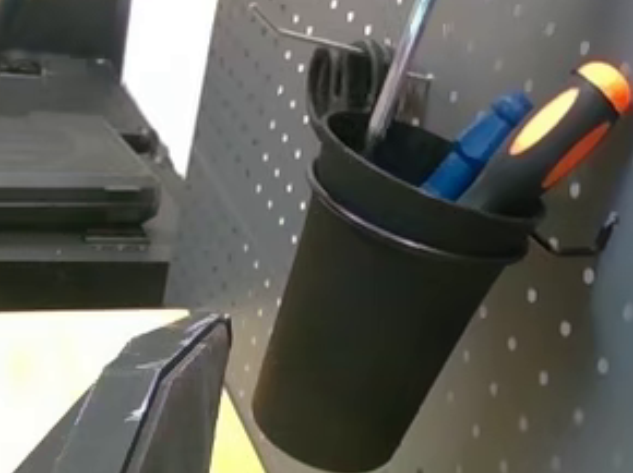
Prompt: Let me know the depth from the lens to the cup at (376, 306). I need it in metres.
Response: 0.292 metres

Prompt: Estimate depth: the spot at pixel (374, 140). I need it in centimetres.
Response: 33.7 centimetres

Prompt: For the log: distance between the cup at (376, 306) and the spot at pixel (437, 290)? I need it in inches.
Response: 0.8 inches

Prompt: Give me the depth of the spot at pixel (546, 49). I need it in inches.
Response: 13.9 inches

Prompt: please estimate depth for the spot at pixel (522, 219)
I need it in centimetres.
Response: 28.2 centimetres

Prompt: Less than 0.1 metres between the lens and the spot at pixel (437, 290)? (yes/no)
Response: No

